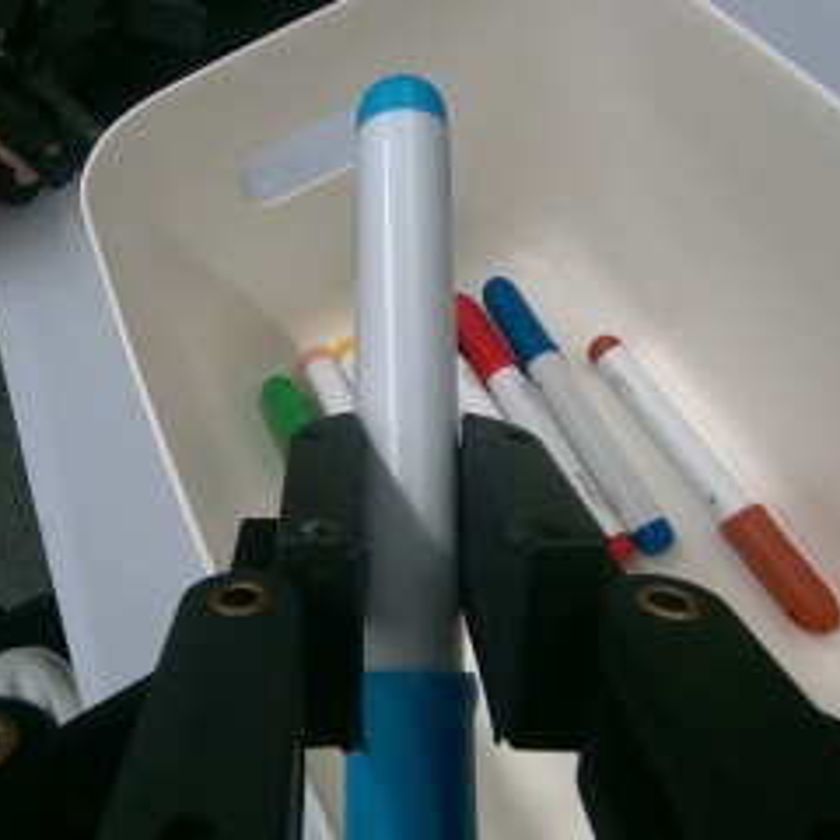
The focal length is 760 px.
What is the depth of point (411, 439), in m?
0.099
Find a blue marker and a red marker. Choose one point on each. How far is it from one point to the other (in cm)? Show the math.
Blue marker: at (635, 502), depth ≈ 28.1 cm
Red marker: at (477, 341), depth ≈ 31.8 cm
Difference across the image ≈ 8.2 cm
Depth difference = 31.8 − 28.1 = 3.7 cm
Total distance = √(difference across the image² + depth difference²) = √(8.2² + 3.7²) = 9.0 cm
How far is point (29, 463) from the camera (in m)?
0.362
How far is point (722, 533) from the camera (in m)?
0.273
